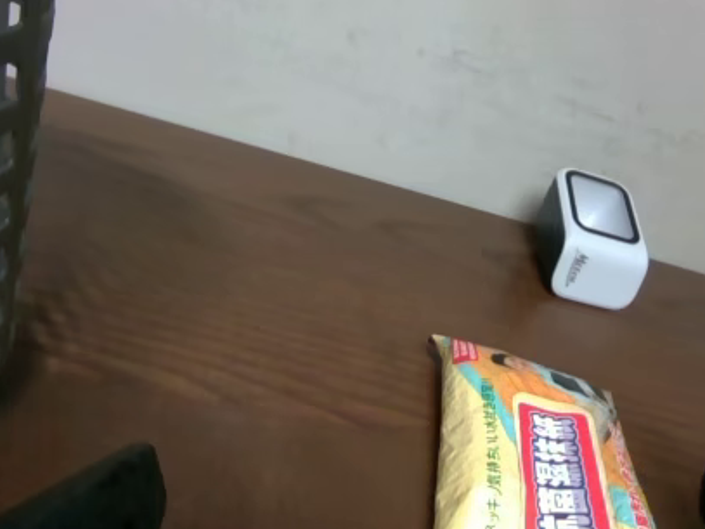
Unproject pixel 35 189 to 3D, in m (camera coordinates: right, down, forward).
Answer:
(-0.221, -0.052, 0.431)

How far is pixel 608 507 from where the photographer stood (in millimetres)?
259

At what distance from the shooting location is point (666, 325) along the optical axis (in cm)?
50.8

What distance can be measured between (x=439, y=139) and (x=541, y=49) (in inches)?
5.22

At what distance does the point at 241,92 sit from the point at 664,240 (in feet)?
1.633

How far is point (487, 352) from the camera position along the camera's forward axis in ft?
1.119

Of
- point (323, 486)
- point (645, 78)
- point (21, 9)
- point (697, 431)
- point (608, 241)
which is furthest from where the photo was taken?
point (645, 78)

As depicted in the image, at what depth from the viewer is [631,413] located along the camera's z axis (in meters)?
0.385

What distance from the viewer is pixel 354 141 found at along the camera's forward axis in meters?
0.590

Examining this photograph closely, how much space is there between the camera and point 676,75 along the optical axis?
53.2 cm

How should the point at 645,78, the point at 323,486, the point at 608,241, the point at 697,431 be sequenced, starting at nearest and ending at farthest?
the point at 323,486 < the point at 697,431 < the point at 608,241 < the point at 645,78

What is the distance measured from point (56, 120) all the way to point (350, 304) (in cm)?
31.8

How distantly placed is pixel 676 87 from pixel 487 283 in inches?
11.63

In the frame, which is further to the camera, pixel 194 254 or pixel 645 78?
pixel 645 78

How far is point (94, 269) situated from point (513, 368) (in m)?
0.267

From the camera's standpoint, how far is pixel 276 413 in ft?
1.026

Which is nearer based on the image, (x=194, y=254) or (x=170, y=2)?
(x=194, y=254)

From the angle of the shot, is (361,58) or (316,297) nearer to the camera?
(316,297)

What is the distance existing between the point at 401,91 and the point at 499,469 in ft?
1.315

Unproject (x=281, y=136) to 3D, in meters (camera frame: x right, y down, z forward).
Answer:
(-0.070, -0.131, 0.592)

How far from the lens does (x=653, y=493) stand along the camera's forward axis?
1.062ft

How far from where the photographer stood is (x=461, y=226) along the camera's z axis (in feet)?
1.861

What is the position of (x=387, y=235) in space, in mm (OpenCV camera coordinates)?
(33, -27, 513)
